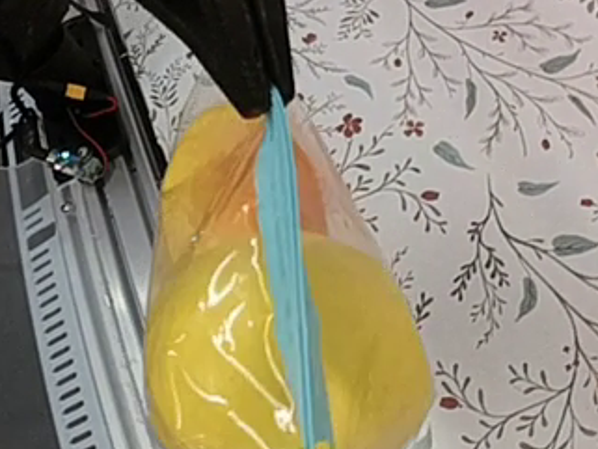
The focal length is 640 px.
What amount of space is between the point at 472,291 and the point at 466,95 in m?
0.144

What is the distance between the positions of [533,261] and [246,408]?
277mm

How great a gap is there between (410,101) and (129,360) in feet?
0.863

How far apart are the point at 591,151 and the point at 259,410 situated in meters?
0.332

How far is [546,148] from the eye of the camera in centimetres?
39.2

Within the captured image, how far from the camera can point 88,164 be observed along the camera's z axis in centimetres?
48.1

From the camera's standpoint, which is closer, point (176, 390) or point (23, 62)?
point (176, 390)

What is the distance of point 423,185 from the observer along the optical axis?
0.406 meters

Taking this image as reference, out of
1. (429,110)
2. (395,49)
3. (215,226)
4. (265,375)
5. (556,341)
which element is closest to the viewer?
(265,375)

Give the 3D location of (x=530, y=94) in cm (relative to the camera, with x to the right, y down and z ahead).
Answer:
(16.0, -8.9, 41.3)

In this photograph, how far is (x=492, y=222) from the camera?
381 mm

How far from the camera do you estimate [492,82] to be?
427mm

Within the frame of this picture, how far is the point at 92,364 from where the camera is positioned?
41.3cm

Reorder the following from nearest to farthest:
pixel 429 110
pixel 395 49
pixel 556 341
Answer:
pixel 556 341
pixel 429 110
pixel 395 49

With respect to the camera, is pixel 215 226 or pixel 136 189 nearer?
pixel 215 226

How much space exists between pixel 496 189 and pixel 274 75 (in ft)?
0.869

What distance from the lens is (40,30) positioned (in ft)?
1.448

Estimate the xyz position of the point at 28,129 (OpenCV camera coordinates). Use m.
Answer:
(-0.243, -0.086, 0.535)

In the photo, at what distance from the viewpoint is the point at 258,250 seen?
0.143 m

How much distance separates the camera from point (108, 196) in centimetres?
47.9

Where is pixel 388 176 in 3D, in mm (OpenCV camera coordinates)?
(59, -32, 416)

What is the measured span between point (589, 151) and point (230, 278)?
31.9 centimetres

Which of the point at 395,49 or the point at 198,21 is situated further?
the point at 395,49
